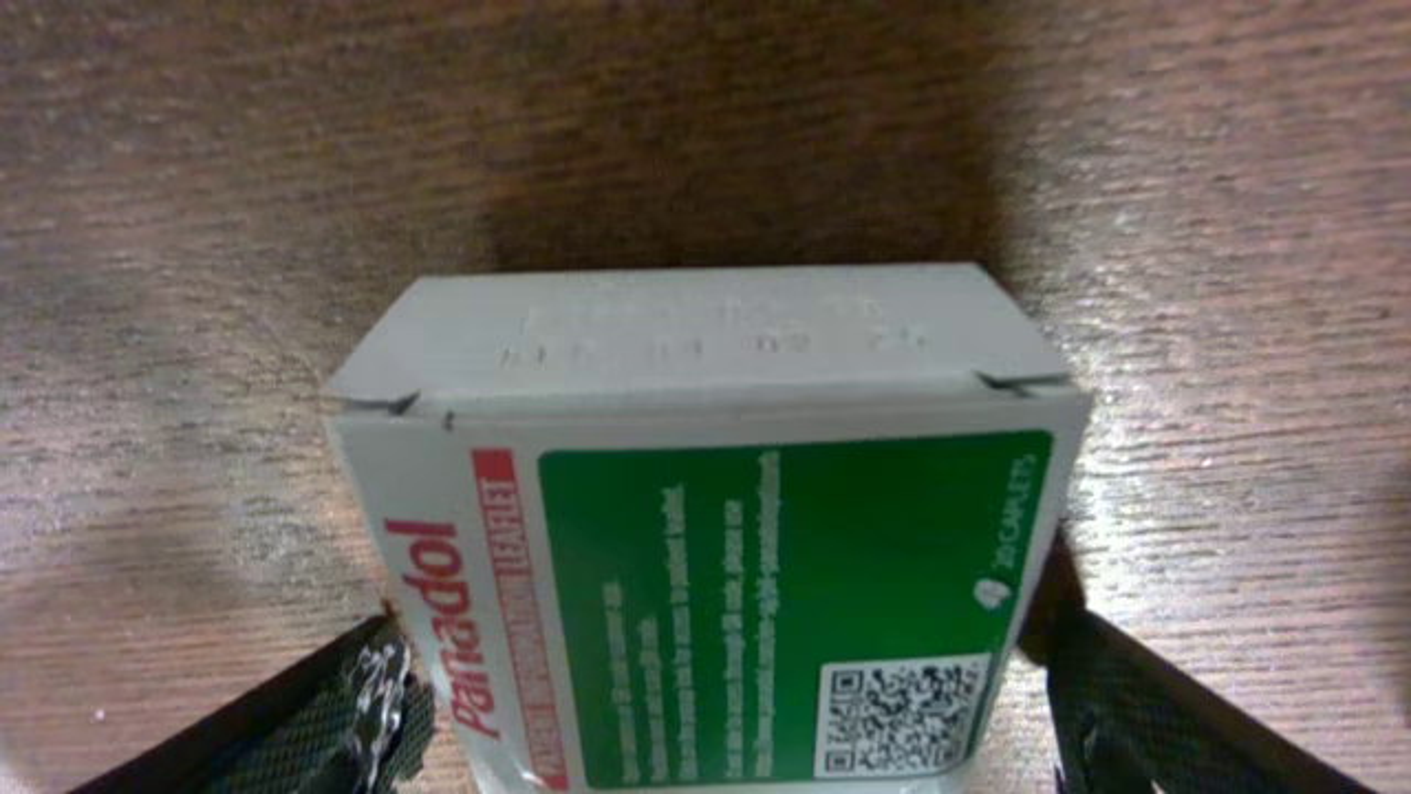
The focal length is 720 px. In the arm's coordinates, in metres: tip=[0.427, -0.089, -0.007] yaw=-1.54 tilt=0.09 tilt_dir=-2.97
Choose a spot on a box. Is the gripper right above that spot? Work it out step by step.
Box: at (708, 473)
Where the gripper would land: (697, 650)
Gap right in the image ≈ 0.001 m
Gap up in the image ≈ 0.049 m
Image right, in the arm's axes = (cos(yaw), sin(yaw)) = (cos(-1.54), sin(-1.54)) = (0.031, -1.000)
Image up, in the arm's axes = (-sin(yaw), cos(yaw)) = (1.000, 0.031)
Move = gap right × image right + gap up × image up = 0.001 × (0.031, -1.000) + 0.049 × (1.000, 0.031) = (0.049, 0.001) m
New position = tip + move = (0.427, -0.089) + (0.049, 0.001) = (0.476, -0.088) m
Distance to move = √(0.049² + 0.001²) = 0.049 m
Lined up (within 0.02 m)? 0.049 ≥ 0.02, so no
